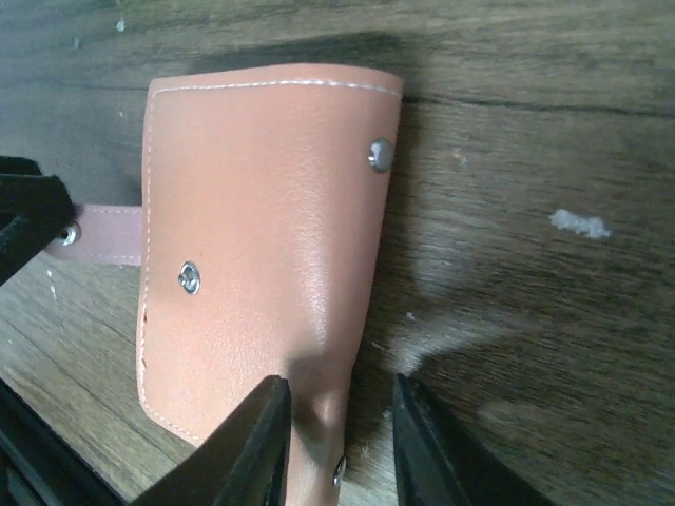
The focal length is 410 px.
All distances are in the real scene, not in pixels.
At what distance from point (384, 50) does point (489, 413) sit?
82 millimetres

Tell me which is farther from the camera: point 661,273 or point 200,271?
point 200,271

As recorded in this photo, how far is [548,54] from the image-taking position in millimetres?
73

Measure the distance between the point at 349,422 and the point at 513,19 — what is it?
0.323ft

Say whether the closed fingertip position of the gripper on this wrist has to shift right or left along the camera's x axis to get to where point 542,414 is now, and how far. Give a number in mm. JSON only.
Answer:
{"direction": "right", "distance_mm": 40}

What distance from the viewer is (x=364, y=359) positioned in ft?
0.339

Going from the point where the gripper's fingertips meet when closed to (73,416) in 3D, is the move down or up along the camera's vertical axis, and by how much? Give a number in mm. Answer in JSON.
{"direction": "down", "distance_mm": 50}

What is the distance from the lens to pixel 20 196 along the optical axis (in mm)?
119

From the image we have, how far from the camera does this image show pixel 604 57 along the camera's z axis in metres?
0.069

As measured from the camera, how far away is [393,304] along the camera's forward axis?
97 mm

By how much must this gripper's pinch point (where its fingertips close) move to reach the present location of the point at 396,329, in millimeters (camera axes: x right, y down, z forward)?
(13, -16, 2)

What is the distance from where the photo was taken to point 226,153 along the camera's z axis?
9.7cm

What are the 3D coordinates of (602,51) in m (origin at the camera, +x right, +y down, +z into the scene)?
(0.045, -0.034, 0.069)

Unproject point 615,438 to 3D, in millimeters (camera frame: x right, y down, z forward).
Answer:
(51, 34, 74)

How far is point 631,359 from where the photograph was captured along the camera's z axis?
0.072m

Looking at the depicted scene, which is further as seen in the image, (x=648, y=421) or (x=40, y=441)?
(x=40, y=441)

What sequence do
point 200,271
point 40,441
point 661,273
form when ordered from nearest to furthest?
1. point 661,273
2. point 200,271
3. point 40,441

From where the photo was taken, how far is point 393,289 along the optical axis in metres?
0.097

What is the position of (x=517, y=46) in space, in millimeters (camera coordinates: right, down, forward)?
(34, -38, 76)

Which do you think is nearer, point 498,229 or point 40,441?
point 498,229

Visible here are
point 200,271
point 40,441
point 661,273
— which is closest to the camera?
point 661,273

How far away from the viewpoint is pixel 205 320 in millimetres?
109

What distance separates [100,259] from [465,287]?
12.0 centimetres

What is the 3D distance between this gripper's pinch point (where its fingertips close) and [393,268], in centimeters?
3.3

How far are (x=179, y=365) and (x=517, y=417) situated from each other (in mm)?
90

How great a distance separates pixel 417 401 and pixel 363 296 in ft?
0.079

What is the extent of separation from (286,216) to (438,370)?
0.048 meters
